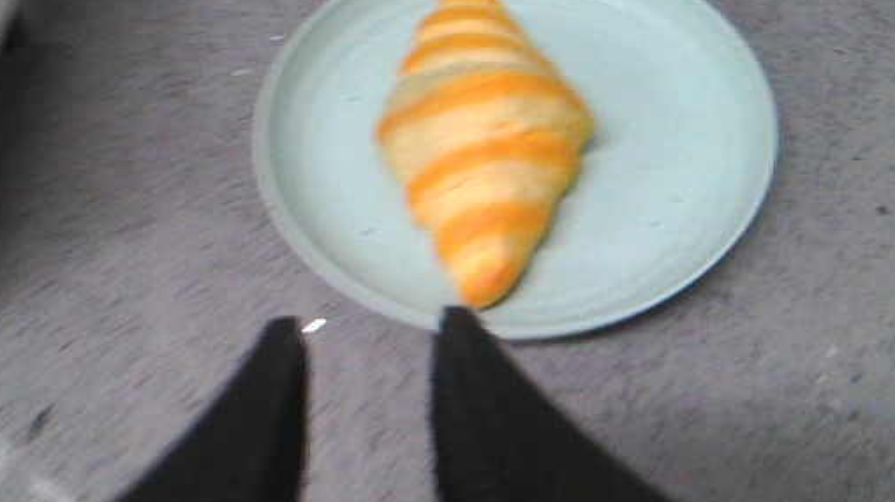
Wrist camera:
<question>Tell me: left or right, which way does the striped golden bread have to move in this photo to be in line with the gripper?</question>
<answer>left</answer>
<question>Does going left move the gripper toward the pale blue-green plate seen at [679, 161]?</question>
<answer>no</answer>
